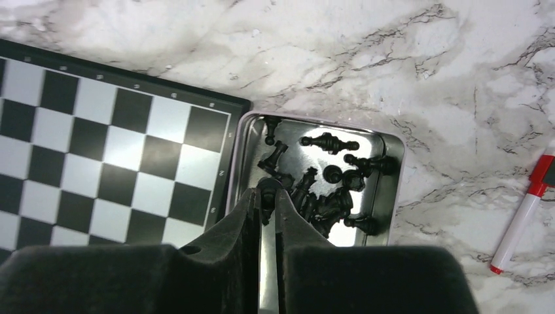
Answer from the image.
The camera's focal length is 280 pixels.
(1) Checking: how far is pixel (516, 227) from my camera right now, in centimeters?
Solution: about 23.0 centimeters
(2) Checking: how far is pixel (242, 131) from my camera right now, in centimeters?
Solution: about 22.5 centimeters
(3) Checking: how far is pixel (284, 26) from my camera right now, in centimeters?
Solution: about 23.4 centimeters
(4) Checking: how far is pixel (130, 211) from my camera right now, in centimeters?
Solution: about 23.6 centimeters
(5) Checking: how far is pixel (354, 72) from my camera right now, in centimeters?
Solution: about 23.4 centimeters
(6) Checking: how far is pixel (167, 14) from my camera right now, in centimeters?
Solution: about 23.8 centimeters
